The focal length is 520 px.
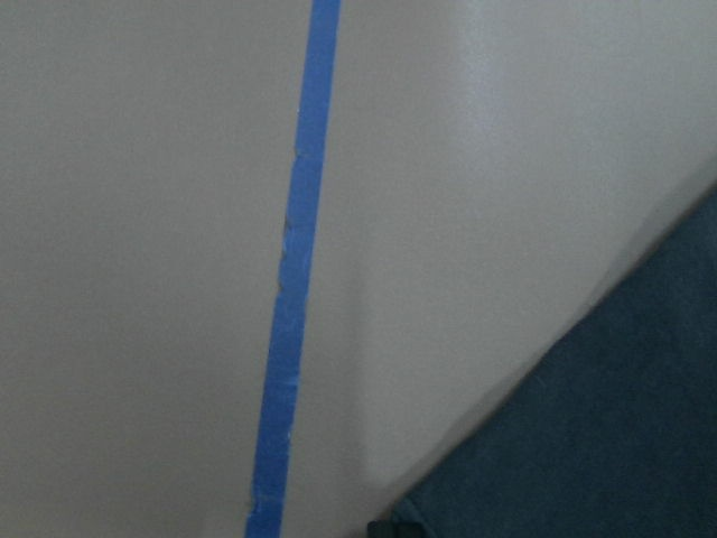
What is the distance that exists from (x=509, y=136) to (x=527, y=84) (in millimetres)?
24

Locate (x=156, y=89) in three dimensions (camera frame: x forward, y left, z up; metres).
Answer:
(0.165, 0.064, 0.058)

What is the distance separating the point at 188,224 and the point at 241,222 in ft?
0.05

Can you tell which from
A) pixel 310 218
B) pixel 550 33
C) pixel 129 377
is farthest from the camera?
pixel 550 33

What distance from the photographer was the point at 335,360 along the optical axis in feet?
0.53

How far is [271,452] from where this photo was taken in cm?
15.3

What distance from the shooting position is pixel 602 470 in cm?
17.4

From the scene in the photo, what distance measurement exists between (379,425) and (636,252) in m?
0.12

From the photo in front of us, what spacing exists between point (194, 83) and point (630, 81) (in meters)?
0.17

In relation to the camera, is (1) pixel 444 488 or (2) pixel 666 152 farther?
(2) pixel 666 152

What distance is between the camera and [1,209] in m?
0.15

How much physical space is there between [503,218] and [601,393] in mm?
69

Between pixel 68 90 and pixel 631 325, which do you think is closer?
pixel 68 90

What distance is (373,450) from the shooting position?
16.0cm

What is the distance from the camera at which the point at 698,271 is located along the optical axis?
195mm

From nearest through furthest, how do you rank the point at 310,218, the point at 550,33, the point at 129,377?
1. the point at 129,377
2. the point at 310,218
3. the point at 550,33

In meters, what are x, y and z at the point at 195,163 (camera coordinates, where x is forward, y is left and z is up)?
(0.164, 0.051, 0.034)

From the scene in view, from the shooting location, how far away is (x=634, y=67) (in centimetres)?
21.2

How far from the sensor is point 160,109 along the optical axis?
164 millimetres

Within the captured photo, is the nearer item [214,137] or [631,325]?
[214,137]

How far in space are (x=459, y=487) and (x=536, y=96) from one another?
5.61 inches

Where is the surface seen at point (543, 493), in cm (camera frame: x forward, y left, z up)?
(16.7, -5.9, -7.1)

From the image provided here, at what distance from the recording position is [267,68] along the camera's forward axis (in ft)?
0.57
